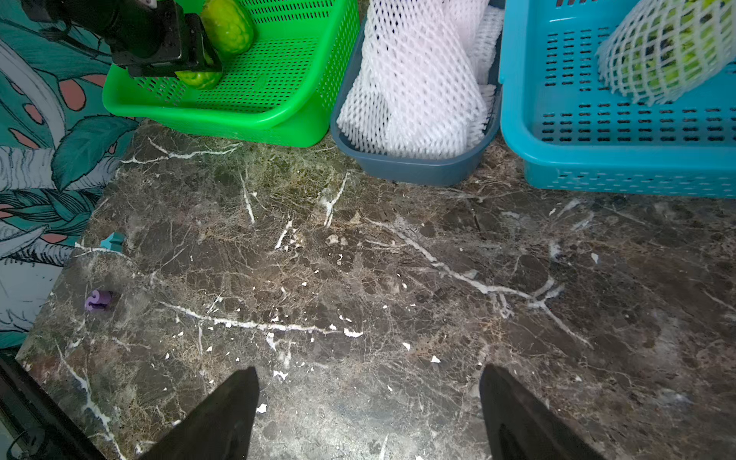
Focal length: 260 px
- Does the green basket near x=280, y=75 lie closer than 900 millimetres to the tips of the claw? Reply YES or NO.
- YES
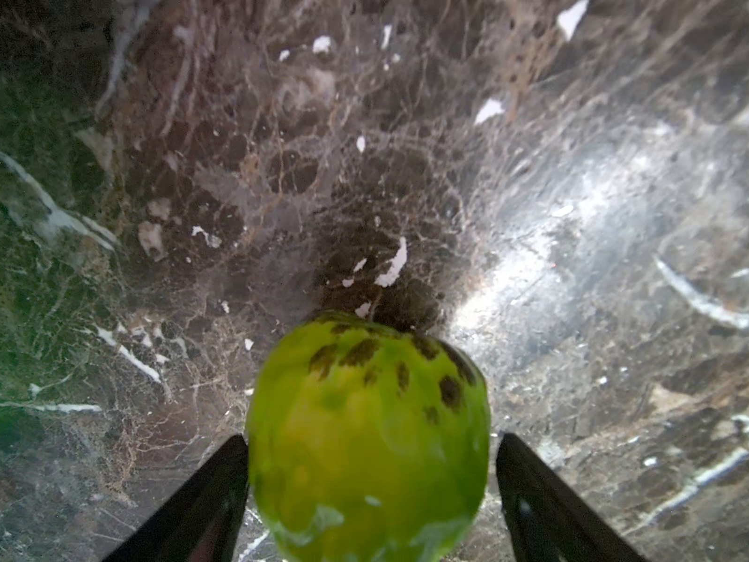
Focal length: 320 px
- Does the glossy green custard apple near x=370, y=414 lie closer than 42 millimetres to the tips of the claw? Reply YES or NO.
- YES
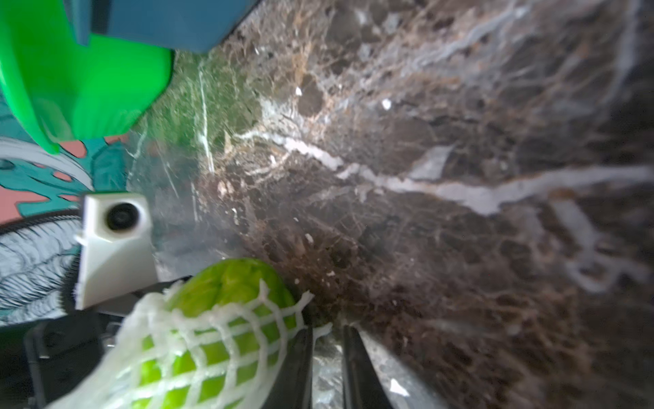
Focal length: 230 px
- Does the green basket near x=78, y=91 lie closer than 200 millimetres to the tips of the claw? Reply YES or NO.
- NO
